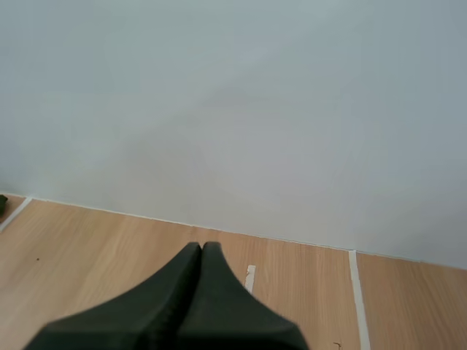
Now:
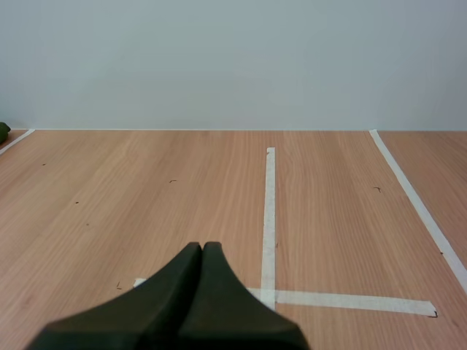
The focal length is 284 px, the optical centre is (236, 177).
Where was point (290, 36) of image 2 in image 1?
[280, 178]
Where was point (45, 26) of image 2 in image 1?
[43, 132]
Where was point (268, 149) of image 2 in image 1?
[249, 268]
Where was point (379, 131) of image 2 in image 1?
[358, 253]
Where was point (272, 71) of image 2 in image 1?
[261, 198]
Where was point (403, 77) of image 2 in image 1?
[385, 222]
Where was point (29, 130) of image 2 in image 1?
[27, 199]
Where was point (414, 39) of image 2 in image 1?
[399, 199]
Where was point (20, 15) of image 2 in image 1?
[19, 122]
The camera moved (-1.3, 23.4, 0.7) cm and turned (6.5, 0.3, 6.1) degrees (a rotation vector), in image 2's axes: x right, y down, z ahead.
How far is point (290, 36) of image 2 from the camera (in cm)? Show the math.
Match in image 1: (280, 178)
Lens distortion: small
Corrected for the turn = (280, 178) rotated by (-6.5, -0.3, -6.1) degrees = (280, 206)
Shift in y = 206 − 36 = 170 px
Pixels from centre = 206 − 177 = 29 px
Depth = (focal length × move down − pixels from centre × move ahead) / shift = (284 × 23.4 − 29 × 0.7) / 170 = (6645.6 − 20.3) / 170 = 6625.3 / 170 = 39.0 cm
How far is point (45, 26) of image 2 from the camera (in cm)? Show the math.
Match in image 1: (43, 132)
Lens distortion: small
Corrected for the turn = (43, 132) rotated by (-6.5, -0.3, -6.1) degrees = (40, 185)
Shift in y = 185 − 26 = 159 px
Pixels from centre = 185 − 177 = 8 px
Depth = (focal length × move down − pixels from centre × move ahead) / shift = (284 × 23.4 − 8 × 0.7) / 159 = (6645.6 − 5.6) / 159 = 6640 / 159 = 41.8 cm
